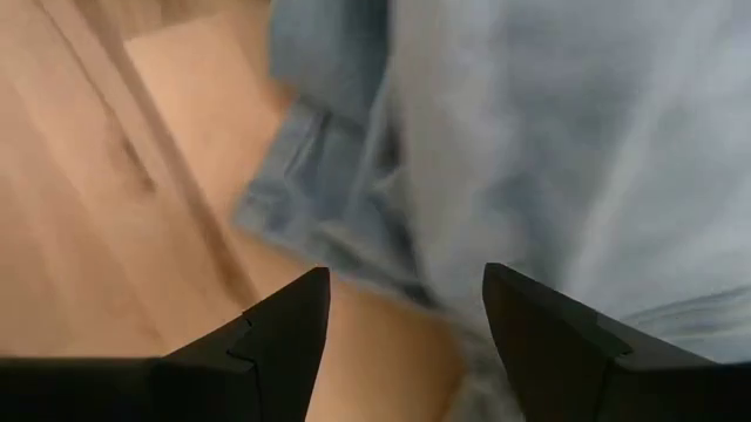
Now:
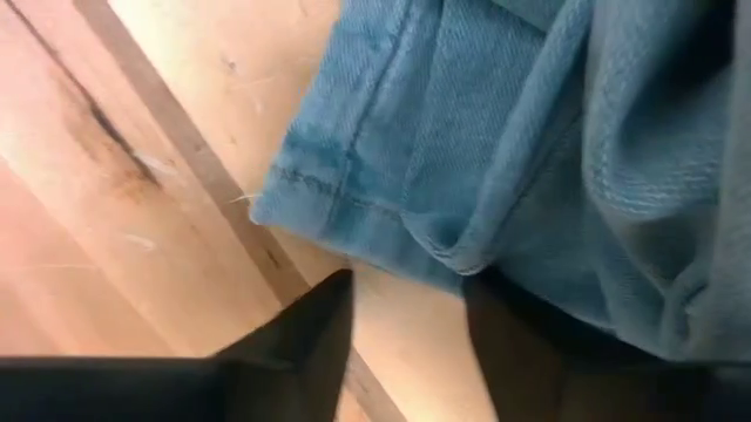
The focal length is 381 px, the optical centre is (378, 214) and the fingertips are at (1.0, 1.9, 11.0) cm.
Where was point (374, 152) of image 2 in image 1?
[295, 187]
